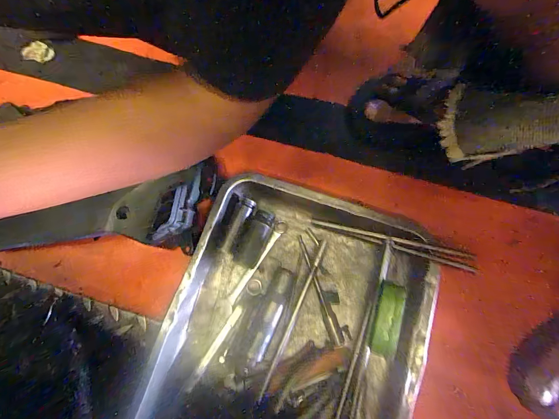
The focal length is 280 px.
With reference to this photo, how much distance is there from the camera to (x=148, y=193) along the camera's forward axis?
37.7 cm

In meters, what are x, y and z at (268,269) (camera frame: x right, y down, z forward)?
(-0.015, 0.084, 0.391)

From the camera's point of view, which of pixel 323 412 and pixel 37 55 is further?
pixel 37 55

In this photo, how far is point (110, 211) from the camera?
373 mm

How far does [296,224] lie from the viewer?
401mm

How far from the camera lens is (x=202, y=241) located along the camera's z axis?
1.180 feet

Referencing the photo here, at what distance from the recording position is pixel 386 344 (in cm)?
29.5

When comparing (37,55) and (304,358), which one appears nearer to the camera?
(304,358)

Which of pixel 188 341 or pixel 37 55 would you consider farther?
pixel 37 55

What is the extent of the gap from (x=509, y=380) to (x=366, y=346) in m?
0.200

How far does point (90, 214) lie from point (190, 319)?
0.188m

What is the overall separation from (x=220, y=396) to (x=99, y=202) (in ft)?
0.957

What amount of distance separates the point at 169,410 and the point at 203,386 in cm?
4.7

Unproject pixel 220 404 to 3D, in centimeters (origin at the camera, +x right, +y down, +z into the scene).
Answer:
(-7.2, 23.8, 34.3)

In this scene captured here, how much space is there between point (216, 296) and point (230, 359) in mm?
80

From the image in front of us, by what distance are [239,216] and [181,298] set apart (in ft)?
0.409

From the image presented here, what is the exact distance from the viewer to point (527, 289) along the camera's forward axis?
13.09 inches

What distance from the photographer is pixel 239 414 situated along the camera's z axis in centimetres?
33.6

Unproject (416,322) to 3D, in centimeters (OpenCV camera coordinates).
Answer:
(16.2, 13.4, 33.3)

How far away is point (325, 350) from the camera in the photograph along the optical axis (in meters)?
0.365

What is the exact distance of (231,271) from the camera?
391 mm
